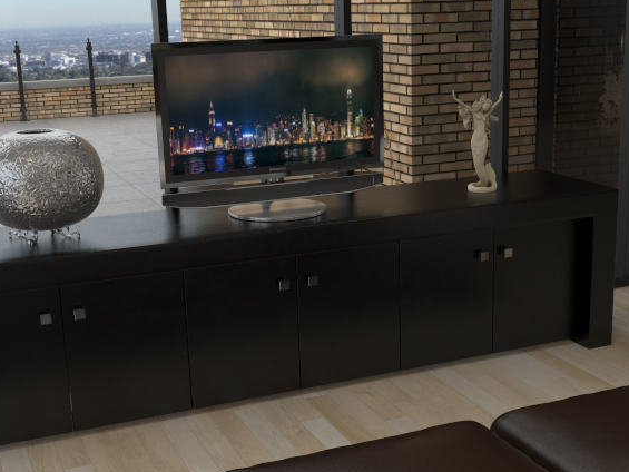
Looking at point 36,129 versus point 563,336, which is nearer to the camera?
point 36,129

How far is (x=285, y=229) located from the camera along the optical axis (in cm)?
380

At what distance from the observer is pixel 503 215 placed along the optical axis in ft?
13.7

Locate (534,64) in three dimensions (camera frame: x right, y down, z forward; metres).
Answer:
(1.12, -0.87, 5.00)

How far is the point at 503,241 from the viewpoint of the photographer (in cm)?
430

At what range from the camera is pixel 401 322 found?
4.19m

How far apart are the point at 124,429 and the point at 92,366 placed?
29 cm

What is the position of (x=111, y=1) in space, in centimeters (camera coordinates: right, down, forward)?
(-85, -98, 415)

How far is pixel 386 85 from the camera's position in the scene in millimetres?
4710

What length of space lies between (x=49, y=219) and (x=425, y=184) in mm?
1820

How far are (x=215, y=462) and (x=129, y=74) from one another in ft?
5.67

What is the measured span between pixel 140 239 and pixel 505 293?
166cm

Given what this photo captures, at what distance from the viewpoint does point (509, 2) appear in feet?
15.8

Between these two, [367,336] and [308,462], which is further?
[367,336]

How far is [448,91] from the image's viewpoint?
15.9ft

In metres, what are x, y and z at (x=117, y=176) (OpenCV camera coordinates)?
(-0.86, -0.26, 4.31)

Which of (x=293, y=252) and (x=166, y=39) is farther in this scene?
(x=166, y=39)

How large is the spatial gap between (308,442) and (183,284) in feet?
2.52

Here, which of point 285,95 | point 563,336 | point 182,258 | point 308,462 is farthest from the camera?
point 563,336

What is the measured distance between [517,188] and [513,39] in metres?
0.91

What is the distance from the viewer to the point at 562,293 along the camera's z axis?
4.48 metres

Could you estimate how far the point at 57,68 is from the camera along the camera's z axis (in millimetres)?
4123

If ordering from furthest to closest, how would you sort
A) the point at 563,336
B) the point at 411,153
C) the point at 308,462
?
the point at 411,153 → the point at 563,336 → the point at 308,462
